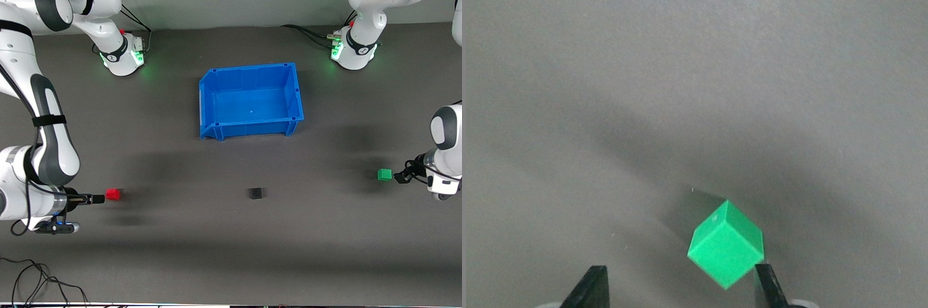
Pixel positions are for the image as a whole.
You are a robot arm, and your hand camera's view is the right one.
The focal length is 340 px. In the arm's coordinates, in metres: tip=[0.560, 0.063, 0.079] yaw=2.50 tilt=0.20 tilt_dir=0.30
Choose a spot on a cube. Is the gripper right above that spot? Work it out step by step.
Cube: pixel (724, 243)
Spot straight below the gripper: (697, 240)
Gap right in the picture ≈ 0.018 m
Gap up in the picture ≈ 0.000 m
Picture right, in the arm's axes = (cos(yaw), sin(yaw)) = (cos(2.50), sin(2.50)) = (-0.801, 0.598)
Picture up, in the arm's axes = (-sin(yaw), cos(yaw)) = (-0.598, -0.801)
Move = gap right · picture right + gap up · picture up = 0.018 · (-0.801, 0.598) + 0.000 · (-0.598, -0.801) = (-0.014, 0.011) m
New position = tip + move = (0.560, 0.063) + (-0.014, 0.011) = (0.546, 0.074) m
Length of the move = √((-0.014)² + 0.011²) = 0.018 m
Lined up (within 0.02 m)? 0.018 < 0.02, so yes
